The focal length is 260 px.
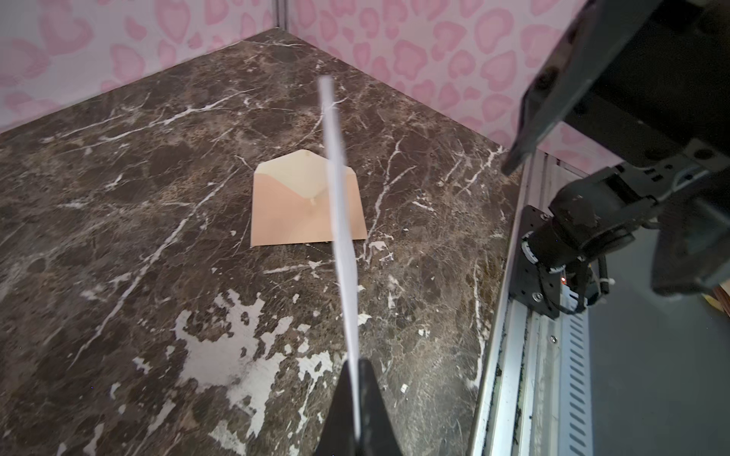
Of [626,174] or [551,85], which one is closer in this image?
[551,85]

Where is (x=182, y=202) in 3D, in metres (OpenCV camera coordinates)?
(-0.237, -0.032, 0.350)

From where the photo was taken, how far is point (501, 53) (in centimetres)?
54.2

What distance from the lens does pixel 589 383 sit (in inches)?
12.80

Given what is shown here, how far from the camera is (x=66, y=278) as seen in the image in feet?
0.898

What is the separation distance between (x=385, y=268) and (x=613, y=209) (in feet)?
0.893

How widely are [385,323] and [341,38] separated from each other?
69.0 centimetres

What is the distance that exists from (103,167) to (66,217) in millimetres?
82

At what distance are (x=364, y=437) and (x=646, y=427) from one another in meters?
0.466

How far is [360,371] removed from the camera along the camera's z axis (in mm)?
84

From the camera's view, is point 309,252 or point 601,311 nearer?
point 309,252

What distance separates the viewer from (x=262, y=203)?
365 millimetres

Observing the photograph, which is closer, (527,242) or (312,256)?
(312,256)

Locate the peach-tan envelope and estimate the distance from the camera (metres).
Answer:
(291, 213), 0.362 metres

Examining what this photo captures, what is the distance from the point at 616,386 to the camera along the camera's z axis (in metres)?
0.330

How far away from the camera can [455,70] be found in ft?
1.972

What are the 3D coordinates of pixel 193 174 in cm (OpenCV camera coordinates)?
(-23.9, -7.3, 37.8)

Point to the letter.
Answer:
(339, 221)

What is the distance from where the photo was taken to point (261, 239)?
34.2 cm
